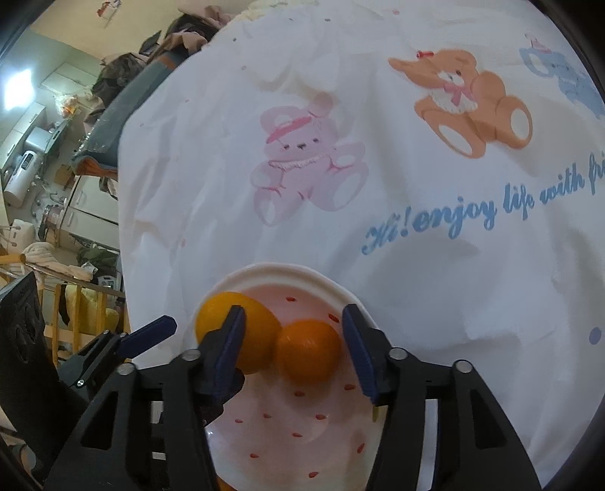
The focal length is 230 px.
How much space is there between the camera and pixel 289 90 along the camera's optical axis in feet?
0.760

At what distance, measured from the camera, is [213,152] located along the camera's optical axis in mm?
271

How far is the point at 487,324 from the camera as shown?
82 millimetres

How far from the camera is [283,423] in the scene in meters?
0.145

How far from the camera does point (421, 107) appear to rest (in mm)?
130

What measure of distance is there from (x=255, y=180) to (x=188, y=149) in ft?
0.599

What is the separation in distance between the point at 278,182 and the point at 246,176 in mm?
42

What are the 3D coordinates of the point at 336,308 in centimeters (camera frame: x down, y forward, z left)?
(3.4, 13.6, -2.6)

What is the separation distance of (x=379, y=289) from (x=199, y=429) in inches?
4.51

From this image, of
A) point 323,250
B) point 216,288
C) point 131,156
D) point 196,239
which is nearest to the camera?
point 323,250

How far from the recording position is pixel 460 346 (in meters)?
0.088

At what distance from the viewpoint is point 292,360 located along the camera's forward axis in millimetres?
119

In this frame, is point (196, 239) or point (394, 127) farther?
point (196, 239)

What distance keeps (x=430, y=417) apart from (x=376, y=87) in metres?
0.242

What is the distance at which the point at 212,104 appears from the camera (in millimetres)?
317

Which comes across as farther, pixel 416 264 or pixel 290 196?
pixel 290 196

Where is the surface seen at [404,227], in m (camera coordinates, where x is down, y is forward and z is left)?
(-0.014, 0.121, -0.063)

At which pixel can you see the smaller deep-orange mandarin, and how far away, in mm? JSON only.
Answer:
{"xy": [308, 349], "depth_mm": 117}
